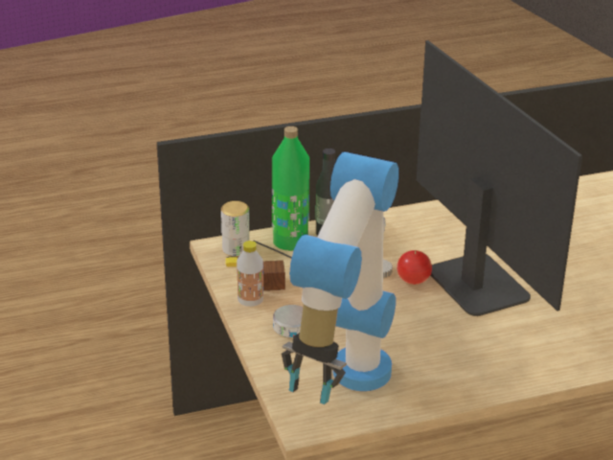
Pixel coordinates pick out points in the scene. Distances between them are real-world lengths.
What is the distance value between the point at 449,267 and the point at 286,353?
0.769 m

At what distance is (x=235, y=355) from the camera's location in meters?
3.723

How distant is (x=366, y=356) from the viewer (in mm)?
2614

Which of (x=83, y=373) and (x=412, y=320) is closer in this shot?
(x=412, y=320)

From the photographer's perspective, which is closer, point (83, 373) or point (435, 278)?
point (435, 278)

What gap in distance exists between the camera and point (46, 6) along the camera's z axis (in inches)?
235.59

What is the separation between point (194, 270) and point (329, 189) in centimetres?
63.0

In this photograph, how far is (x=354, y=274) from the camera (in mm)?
2272

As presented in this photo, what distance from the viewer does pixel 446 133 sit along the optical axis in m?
2.934

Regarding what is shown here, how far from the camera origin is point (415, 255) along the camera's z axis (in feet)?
9.623

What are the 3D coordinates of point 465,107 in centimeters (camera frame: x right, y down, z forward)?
(35.5, -27.4, 283.1)

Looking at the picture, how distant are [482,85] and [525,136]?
0.179 m

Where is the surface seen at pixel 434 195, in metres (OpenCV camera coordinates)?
(0.310, -0.085, 3.059)

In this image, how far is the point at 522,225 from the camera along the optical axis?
8.918ft

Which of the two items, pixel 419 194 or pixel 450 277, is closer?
pixel 450 277

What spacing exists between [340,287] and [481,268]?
0.764 metres

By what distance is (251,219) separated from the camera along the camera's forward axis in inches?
137.51
